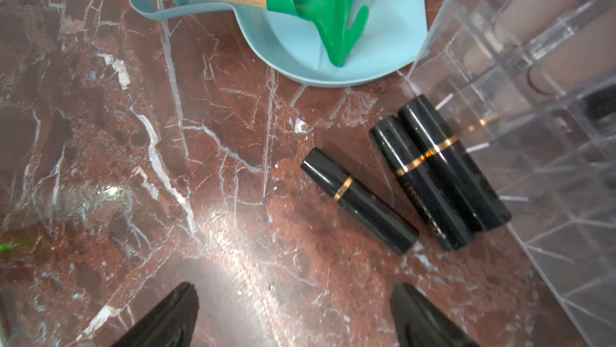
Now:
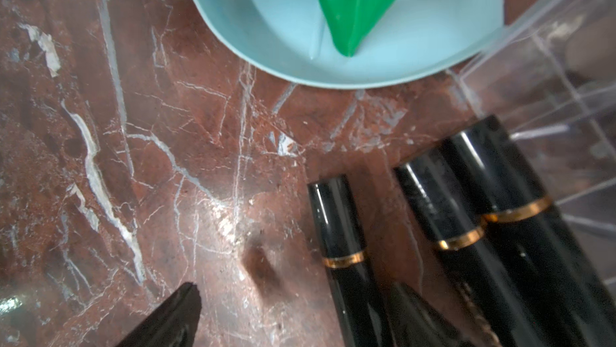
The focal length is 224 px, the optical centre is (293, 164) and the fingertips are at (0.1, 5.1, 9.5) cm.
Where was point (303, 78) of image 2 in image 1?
[310, 78]
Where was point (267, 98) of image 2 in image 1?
[286, 96]
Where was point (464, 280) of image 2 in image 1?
[414, 191]
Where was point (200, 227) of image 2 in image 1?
[239, 187]
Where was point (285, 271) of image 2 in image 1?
[302, 211]
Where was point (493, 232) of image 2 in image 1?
[429, 162]
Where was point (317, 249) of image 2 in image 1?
[324, 193]
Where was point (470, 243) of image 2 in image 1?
[415, 167]
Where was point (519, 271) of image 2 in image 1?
[444, 181]
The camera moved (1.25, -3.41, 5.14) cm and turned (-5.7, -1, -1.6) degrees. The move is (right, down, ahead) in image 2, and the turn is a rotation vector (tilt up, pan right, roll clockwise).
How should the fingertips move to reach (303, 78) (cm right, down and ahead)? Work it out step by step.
Match in image 1: (310, 78)
Lens distortion: small, but non-square pixels can throw off triangulation
Depth by eye ≈ 9.1 cm
Right of the camera ≈ 0.4 cm
Down from the camera ≈ -3.3 cm
Offset = (right, down, depth) - fingertips = (0.4, -3.3, 9.1) - (0.1, 5.1, 9.5) = (0.3, -8.4, -0.4) cm
Between the fingers? no
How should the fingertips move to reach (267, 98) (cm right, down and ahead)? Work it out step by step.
Match in image 1: (286, 96)
Lens distortion: small
Corrected for the turn = (286, 96) rotated by (5.7, 1, 1.6) degrees = (292, 71)
Shift in y = 71 - 98 = -27 px
Pixels from centre = 71 - 164 = -93 px
Depth = (focal length * move down - pixels from centre * move ahead) / shift = (224 * (-3.41) - (-93) * 5.14) / (-27) = (-763.84 - (-478.02)) / (-27) = -285.82 / (-27) = 10.6 cm
Right of the camera ≈ -1.2 cm
Down from the camera ≈ -2.9 cm
Offset = (right, down, depth) - fingertips = (-1.2, -2.9, 10.6) - (0.1, 5.1, 9.5) = (-1.3, -8.0, 1.1) cm
Between the fingers? no
